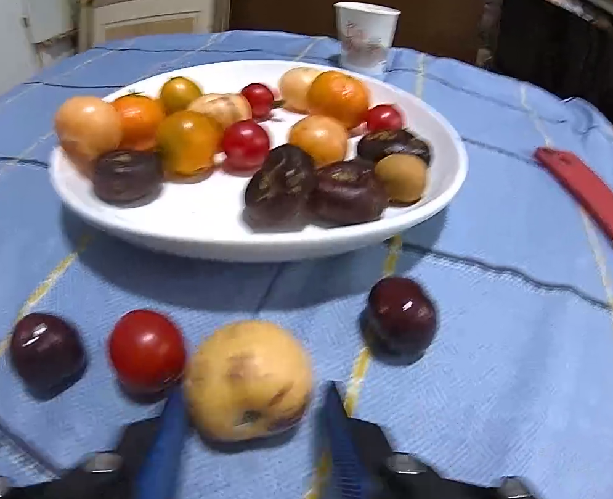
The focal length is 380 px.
distance camera to the surface at (46, 258) - 17.4 cm
closest between the surface at (64, 332) and the surface at (4, 115) - The surface at (64, 332)
the surface at (146, 377) depth - 11.5 cm
farther from viewpoint the surface at (421, 39) vs the surface at (45, 424) - The surface at (421, 39)
the surface at (475, 441) camera range - 12.2 cm
the surface at (475, 441) distance from the surface at (46, 258) - 22.7 cm
